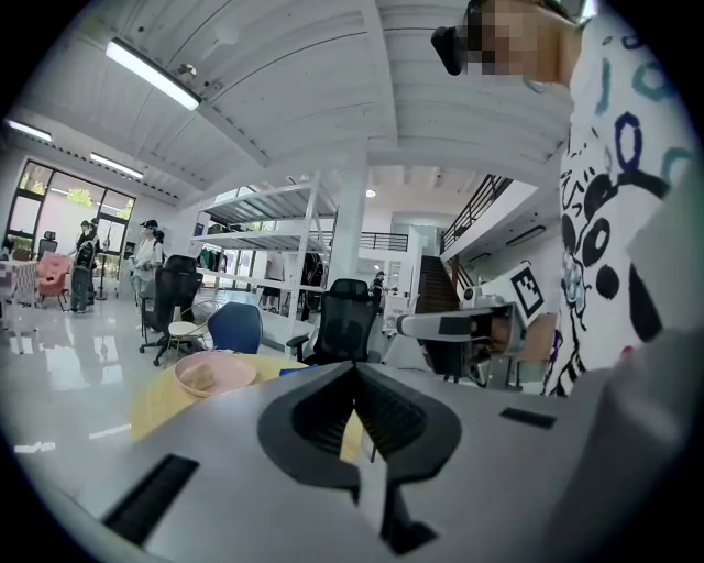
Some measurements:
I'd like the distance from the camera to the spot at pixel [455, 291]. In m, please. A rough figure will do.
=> Roughly 4.6m
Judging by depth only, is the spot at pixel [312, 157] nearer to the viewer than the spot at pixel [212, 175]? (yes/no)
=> Yes
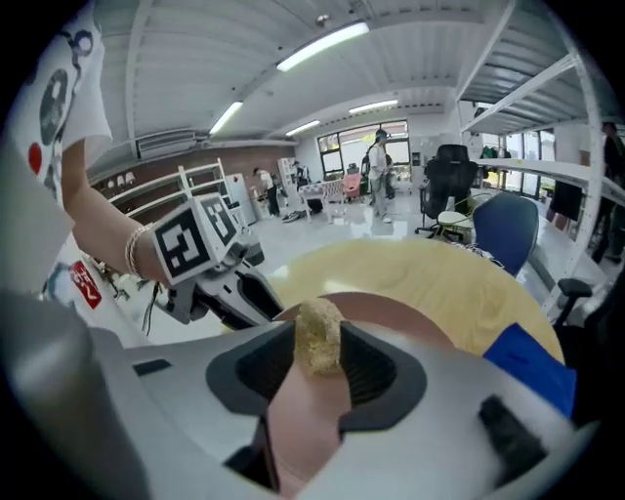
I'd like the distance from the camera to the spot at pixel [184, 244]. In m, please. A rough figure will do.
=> Roughly 0.1m
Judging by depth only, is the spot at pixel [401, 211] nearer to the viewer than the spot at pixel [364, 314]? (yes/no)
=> No
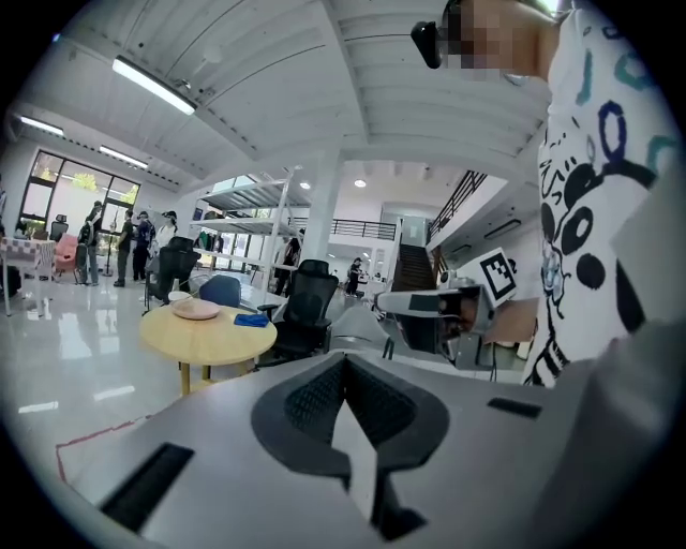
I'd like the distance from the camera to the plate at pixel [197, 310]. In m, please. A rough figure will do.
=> Roughly 0.6m
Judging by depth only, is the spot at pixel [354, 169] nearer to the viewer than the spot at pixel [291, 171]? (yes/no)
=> No
